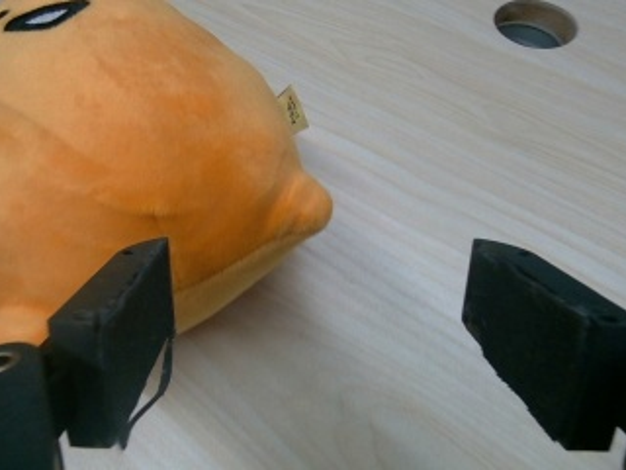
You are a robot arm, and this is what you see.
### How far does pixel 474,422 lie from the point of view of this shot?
Estimated at 16.4 centimetres.

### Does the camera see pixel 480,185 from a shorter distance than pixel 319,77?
yes

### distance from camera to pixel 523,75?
About 25.7 centimetres.

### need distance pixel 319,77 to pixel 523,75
Approximately 11.8 centimetres.

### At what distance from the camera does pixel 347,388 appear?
Around 16.9 centimetres.

